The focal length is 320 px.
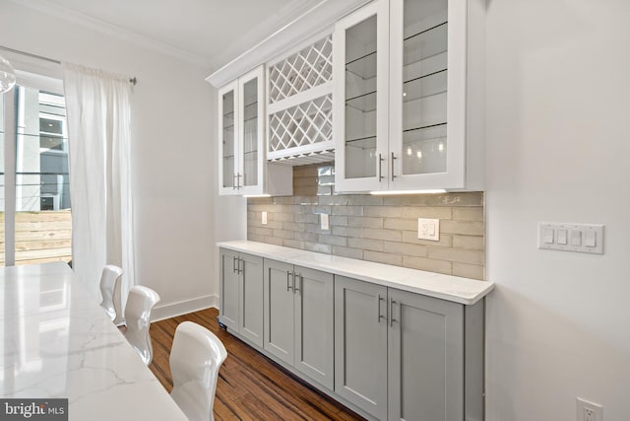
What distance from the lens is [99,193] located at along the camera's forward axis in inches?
115

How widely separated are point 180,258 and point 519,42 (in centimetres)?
349

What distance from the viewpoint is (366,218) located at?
224 centimetres

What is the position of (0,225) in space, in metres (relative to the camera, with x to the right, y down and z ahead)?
(-2.63, 0.12, 2.64)

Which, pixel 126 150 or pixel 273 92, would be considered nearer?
pixel 273 92

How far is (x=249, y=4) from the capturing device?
2707 millimetres

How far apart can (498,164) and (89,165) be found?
325 cm

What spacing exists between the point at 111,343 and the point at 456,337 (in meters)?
1.38

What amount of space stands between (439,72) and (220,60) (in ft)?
9.23

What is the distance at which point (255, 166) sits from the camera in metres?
2.76

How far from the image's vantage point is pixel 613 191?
132cm

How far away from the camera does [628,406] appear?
1.32 metres

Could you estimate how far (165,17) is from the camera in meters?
2.84

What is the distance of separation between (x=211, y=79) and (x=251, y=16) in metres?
0.70

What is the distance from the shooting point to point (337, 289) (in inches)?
76.4

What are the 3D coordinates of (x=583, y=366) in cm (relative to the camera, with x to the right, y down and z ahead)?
(120, 70, 141)

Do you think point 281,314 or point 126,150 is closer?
point 281,314

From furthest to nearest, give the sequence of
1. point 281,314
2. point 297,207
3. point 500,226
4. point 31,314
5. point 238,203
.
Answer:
point 238,203 → point 297,207 → point 281,314 → point 500,226 → point 31,314

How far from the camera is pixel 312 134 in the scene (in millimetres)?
2256

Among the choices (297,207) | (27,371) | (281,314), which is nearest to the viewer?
(27,371)

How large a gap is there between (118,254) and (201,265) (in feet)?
3.03

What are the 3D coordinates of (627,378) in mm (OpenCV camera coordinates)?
(1302, 697, 1316)

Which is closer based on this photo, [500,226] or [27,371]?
[27,371]
